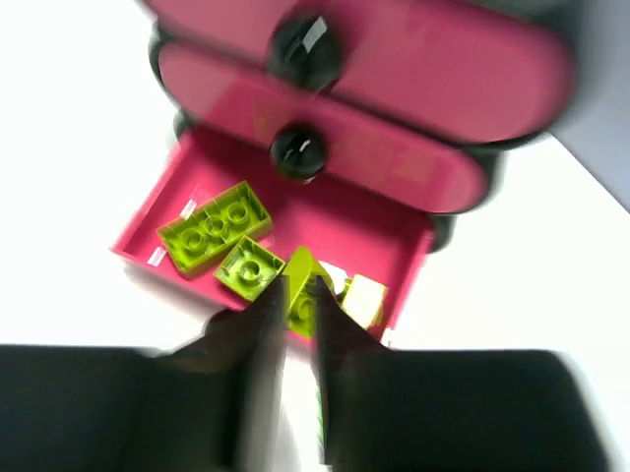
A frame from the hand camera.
Operator: Would moving the black knob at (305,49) a bit to the right, as the camera sees it, bring it sideways closer to the lime yellow-green lego at (198,240)?
Robot: no
Operator: A graduated filter darkens the photo progressively toward its top edge. Which of the black knob or the lime yellow-green lego at (198,240) gets darkened more?
Robot: the black knob
Operator: Suppose a light puff of air blows the black knob slightly toward the camera's right. Do the black knob and the lime yellow-green lego at (198,240) end up closer together or further apart?
Robot: further apart
Operator: If a printer prints this photo starting from its bottom edge, which of the lime yellow-green lego at (198,240) or the black knob gets printed first?
Robot: the lime yellow-green lego
